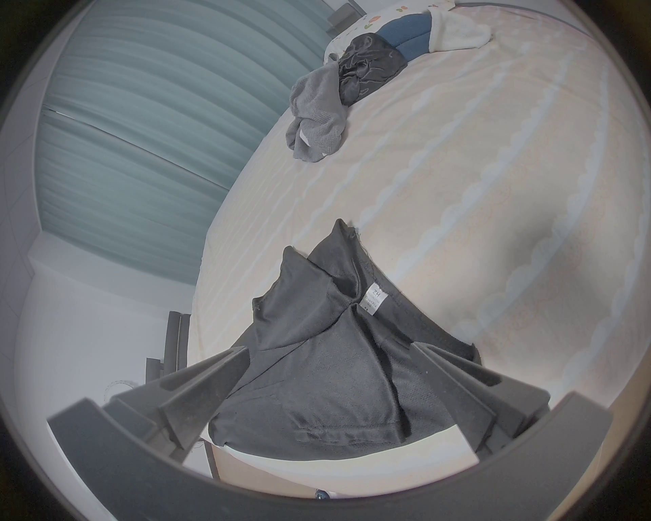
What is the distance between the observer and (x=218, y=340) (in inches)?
16.94

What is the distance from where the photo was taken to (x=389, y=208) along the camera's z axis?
180mm

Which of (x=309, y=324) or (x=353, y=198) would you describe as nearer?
(x=309, y=324)

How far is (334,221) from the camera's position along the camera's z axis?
0.769 ft

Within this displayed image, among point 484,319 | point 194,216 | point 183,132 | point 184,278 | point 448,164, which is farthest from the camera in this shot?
point 184,278

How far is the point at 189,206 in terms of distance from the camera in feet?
4.534

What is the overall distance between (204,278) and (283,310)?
781 millimetres

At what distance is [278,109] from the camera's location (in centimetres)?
105.0

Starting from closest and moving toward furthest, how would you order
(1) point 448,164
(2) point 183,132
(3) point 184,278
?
(1) point 448,164, (2) point 183,132, (3) point 184,278

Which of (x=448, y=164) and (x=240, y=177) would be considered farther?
(x=240, y=177)

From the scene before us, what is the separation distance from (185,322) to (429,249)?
8.651ft

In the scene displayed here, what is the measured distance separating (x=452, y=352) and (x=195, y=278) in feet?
9.109

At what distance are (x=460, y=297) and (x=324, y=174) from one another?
271 millimetres

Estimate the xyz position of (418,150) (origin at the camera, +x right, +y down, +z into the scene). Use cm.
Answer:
(10.8, -12.8, 17.0)

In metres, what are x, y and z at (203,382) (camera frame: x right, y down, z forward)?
(-0.046, 0.046, 0.050)

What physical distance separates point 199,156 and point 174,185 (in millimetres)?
366

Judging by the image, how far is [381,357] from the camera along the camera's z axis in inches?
5.23

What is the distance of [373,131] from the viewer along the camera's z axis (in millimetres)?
234

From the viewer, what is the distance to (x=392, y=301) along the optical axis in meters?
0.149

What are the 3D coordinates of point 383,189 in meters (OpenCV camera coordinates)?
(0.068, -0.085, 0.193)

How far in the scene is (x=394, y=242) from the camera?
0.546 ft

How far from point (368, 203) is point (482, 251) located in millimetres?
134

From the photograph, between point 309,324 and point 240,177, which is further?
point 240,177
